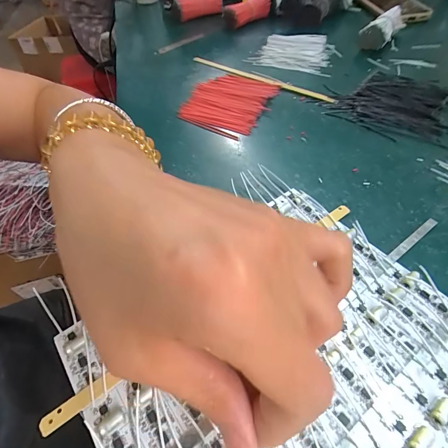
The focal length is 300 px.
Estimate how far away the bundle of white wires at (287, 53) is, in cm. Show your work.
Edge pixels: (245, 60), (341, 54)
Real size ~ 12.3 cm
Size in the image = sqrt((341 - 245)**2 + (60 - 54)**2) = 96 px
Distance from the camera = focal length * real size / size in the image = 300 * 12.3 / 96 = 38.4 cm
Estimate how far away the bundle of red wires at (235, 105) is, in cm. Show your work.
Edge pixels: (178, 116), (279, 88)
Real size ~ 11.6 cm
Size in the image = sqrt((279 - 178)**2 + (116 - 88)**2) = 105 px
Distance from the camera = focal length * real size / size in the image = 300 * 11.6 / 105 = 33.1 cm
